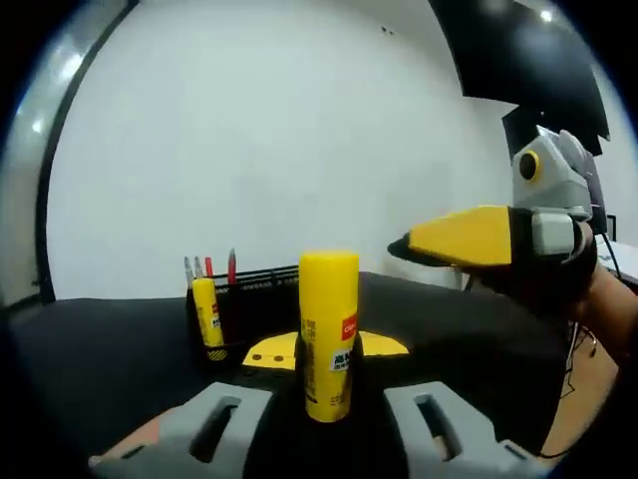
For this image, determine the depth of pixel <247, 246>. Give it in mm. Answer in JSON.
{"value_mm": 593}
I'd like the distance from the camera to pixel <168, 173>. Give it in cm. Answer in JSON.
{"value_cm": 46.5}
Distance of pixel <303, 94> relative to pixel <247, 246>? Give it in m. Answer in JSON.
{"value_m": 0.575}
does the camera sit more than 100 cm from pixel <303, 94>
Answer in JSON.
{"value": false}
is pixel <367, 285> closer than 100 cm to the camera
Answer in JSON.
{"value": true}
